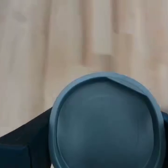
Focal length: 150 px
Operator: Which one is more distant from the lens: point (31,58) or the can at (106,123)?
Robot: point (31,58)
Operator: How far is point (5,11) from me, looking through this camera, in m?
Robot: 0.345
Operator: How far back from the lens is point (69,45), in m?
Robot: 0.320
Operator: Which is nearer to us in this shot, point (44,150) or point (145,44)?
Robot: point (44,150)
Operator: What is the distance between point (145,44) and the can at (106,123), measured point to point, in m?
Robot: 0.282
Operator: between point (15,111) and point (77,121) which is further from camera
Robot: point (15,111)
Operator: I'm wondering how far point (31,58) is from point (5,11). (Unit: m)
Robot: 0.136
